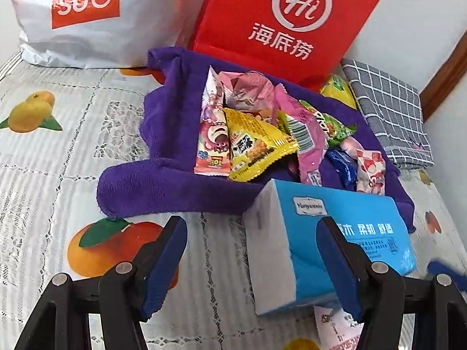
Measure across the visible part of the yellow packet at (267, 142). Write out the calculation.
Actual size ≈ 5.6 cm
Endpoints: (230, 145), (295, 140)
Size in the image = √((295 − 230)² + (145 − 140)²) = 65 px
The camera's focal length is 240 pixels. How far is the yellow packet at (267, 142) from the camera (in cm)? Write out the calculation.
Depth = focal length × actual size ÷ size in the image = 240 × 5.6 ÷ 65 = 20.7 cm
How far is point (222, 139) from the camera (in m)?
0.219
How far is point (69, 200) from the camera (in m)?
0.140
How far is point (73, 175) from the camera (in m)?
0.154
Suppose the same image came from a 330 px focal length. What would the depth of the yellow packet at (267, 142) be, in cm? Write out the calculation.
Depth = focal length × actual size ÷ size in the image = 330 × 5.6 ÷ 65 = 28.4 cm
